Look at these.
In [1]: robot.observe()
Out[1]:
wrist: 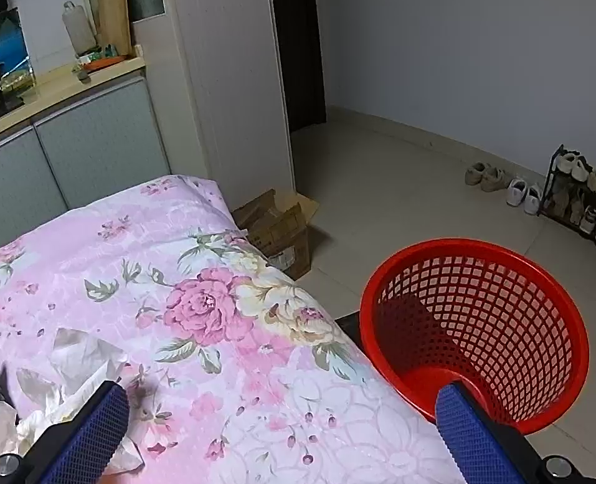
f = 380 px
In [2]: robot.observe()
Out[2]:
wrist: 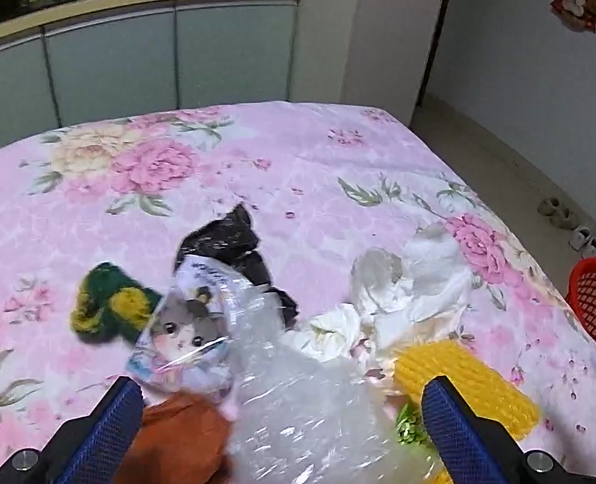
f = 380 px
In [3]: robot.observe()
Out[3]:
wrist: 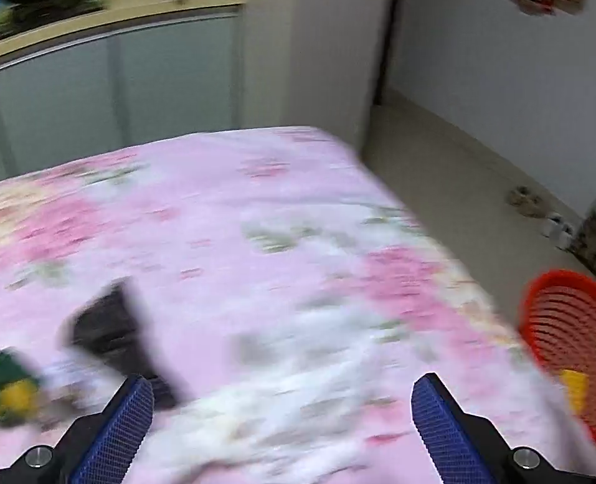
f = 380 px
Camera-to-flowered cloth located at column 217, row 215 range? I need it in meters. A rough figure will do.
0.3m
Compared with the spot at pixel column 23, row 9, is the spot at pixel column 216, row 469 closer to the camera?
yes
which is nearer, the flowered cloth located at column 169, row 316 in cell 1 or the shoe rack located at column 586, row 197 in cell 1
the flowered cloth
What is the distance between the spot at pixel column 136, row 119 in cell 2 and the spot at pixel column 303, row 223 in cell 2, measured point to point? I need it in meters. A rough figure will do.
0.2m
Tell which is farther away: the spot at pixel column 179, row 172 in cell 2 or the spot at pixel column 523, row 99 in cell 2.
the spot at pixel column 523, row 99 in cell 2
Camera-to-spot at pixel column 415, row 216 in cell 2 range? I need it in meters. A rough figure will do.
0.3m
